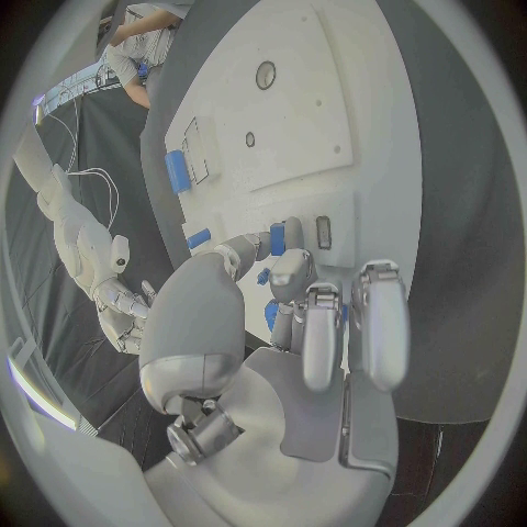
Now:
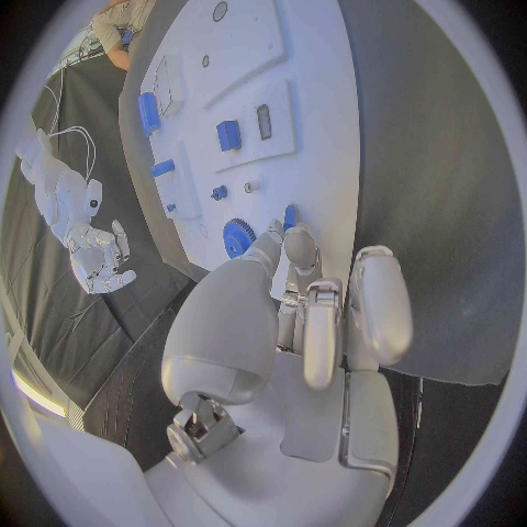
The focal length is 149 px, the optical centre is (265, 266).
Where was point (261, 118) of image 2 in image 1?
[321, 227]
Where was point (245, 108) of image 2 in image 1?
[301, 211]
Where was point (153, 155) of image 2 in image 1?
[183, 213]
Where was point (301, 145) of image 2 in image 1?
[359, 259]
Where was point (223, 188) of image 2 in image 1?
[269, 273]
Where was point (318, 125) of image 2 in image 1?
[379, 245]
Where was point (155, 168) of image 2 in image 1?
[192, 242]
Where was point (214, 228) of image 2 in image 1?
[254, 300]
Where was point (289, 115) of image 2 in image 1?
[352, 234]
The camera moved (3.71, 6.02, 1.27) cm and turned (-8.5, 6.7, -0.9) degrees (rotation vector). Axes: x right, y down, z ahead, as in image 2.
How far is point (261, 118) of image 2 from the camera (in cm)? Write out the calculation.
In image 1: (321, 227)
Lens distortion: too large to triangulate
Estimated depth ≈ 10.6 cm
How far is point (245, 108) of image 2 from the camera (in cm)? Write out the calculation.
In image 1: (301, 211)
Lens distortion: too large to triangulate
Estimated depth ≈ 10.8 cm
